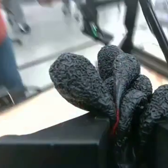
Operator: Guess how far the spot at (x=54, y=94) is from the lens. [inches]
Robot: 17.0 in
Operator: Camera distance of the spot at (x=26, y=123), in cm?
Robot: 36.5 cm
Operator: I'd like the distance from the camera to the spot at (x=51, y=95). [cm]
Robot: 43.0 cm
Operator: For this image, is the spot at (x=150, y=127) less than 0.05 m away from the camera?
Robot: No
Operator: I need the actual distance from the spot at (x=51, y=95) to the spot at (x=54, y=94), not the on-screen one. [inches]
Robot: 0.4 in
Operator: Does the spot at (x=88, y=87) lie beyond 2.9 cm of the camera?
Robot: Yes
